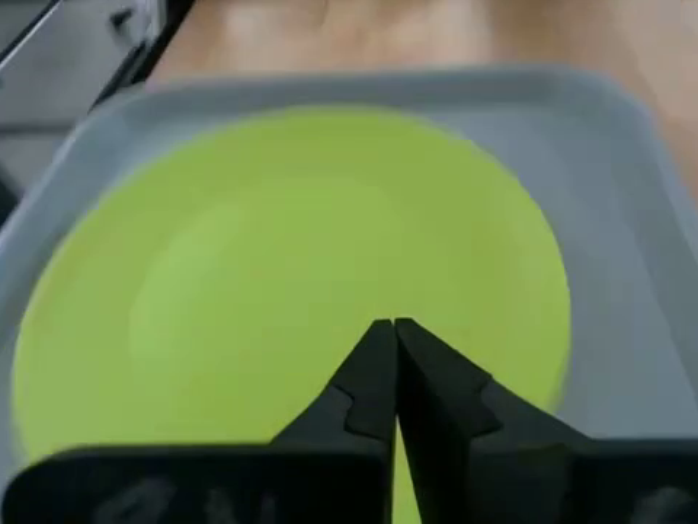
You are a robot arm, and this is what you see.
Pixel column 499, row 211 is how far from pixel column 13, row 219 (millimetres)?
About 265 mm, straight-line.
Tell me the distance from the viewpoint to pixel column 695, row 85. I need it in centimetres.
Looks like 31.2 cm.
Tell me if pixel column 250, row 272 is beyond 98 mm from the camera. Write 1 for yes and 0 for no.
1
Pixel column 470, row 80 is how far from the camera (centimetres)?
Approximately 31.0 cm.
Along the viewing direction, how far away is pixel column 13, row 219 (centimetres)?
Pixel column 13, row 219 sits about 26.6 cm away.
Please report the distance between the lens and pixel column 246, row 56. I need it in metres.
Looks like 0.408 m.
